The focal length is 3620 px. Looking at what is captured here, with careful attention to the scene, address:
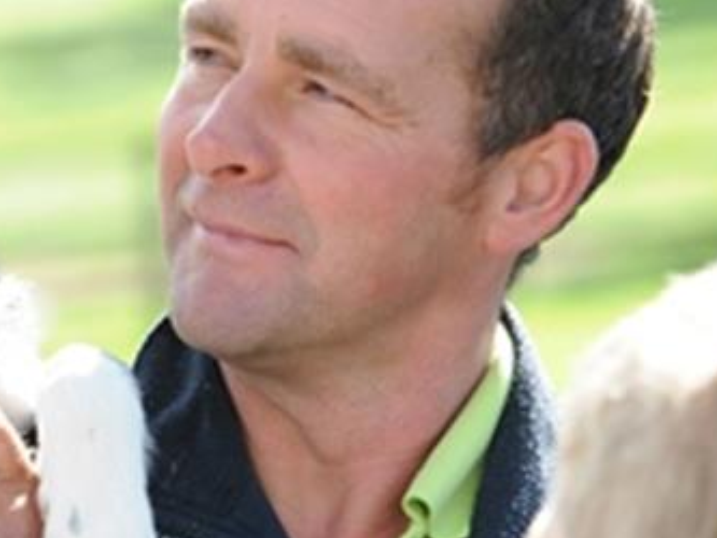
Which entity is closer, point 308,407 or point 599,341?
point 599,341

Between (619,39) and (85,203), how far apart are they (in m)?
16.5

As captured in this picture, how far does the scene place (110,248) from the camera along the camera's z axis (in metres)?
18.9

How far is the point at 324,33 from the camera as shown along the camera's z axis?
12.8ft

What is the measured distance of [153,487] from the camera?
3.96 m

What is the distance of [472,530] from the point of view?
12.6 ft

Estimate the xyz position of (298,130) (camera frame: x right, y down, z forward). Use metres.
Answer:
(-0.06, -0.15, 3.90)

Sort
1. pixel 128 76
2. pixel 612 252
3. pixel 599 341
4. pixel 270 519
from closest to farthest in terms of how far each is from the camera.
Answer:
pixel 599 341, pixel 270 519, pixel 612 252, pixel 128 76

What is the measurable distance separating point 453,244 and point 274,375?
0.25m

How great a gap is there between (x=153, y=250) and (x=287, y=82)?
1413cm

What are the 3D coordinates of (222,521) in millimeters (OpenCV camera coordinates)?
(-146, 273, 3901)

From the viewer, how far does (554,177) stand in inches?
162

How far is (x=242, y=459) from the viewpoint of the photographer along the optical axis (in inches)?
157

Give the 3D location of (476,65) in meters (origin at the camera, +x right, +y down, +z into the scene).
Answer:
(0.13, -0.22, 3.98)

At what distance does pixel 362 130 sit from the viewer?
155 inches

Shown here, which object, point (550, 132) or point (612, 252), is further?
point (612, 252)

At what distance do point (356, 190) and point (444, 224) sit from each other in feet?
0.48

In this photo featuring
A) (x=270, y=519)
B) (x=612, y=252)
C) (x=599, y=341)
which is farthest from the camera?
(x=612, y=252)

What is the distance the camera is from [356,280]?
155 inches

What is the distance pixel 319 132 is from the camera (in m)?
3.91

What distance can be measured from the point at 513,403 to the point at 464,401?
80mm

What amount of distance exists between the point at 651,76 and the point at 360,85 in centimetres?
48

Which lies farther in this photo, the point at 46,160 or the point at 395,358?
the point at 46,160
